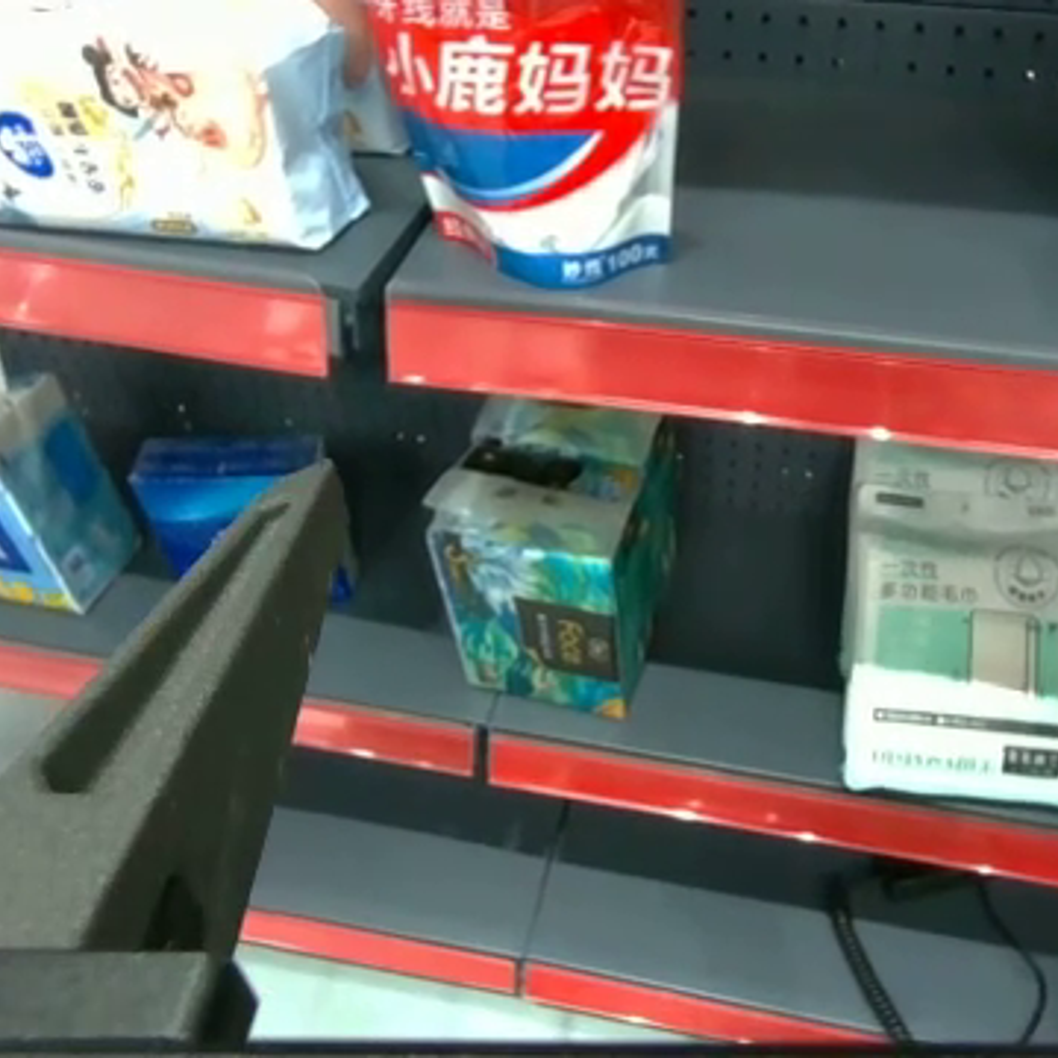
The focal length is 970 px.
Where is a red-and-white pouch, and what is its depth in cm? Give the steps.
Location: (533, 133)
Opposite edges: (409, 144), (677, 144)
Apparent size = 677 - 409 = 268 px
Actual size: about 12.7 cm
Depth = focal length * actual size / apparent size = 970 * 12.7 / 268 = 46.0 cm
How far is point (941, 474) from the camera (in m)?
0.769
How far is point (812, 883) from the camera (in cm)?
101.9
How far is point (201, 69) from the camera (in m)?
0.427
